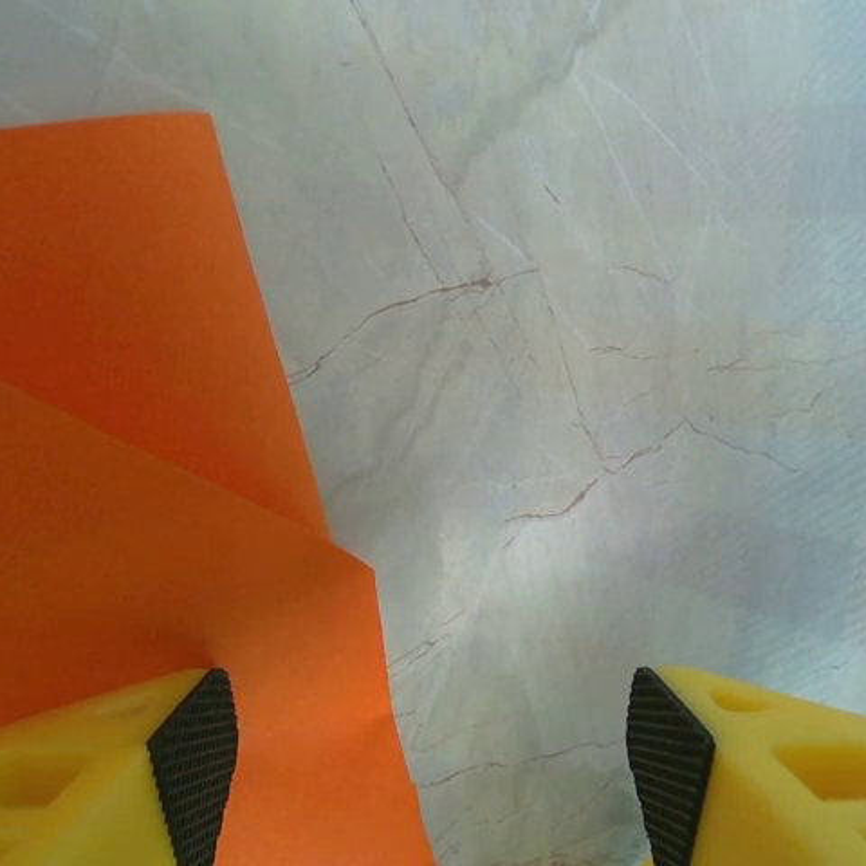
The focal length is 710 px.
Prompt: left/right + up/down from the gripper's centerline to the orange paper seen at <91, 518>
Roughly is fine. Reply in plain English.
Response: 38 mm to the left and 30 mm up should do it.

